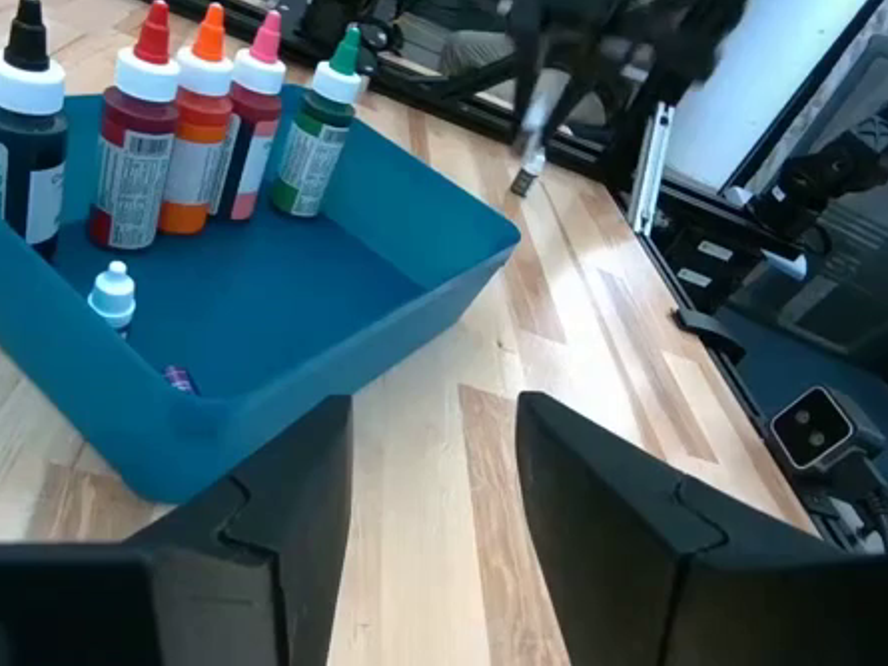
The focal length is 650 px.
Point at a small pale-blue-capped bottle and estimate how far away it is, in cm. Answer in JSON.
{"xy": [112, 296], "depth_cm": 25.1}
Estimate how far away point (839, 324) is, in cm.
164.8
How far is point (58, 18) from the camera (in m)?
0.547
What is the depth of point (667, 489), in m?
0.070
